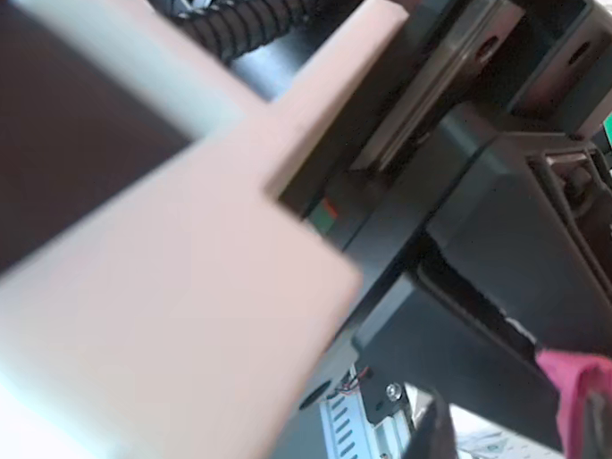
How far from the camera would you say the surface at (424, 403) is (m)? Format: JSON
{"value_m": 0.548}
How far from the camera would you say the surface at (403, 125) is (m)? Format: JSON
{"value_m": 0.112}
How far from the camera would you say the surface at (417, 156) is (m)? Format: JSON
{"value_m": 0.108}
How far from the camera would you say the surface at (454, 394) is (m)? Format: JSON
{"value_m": 0.127}
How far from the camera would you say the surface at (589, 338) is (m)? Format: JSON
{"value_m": 0.103}
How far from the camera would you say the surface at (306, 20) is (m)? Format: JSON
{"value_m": 0.122}
